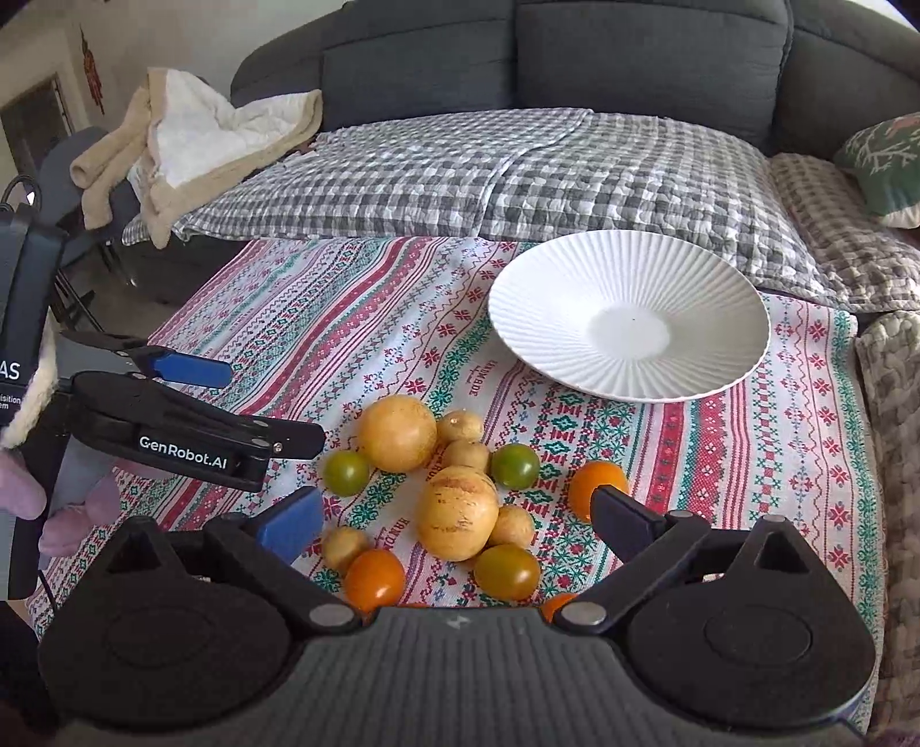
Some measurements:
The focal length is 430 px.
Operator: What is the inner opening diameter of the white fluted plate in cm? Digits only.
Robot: 19.5
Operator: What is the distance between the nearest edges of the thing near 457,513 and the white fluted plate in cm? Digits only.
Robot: 7.9
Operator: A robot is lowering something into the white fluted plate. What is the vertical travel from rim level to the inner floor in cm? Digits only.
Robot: 3.4
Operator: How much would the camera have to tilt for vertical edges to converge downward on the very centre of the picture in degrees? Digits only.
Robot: 46
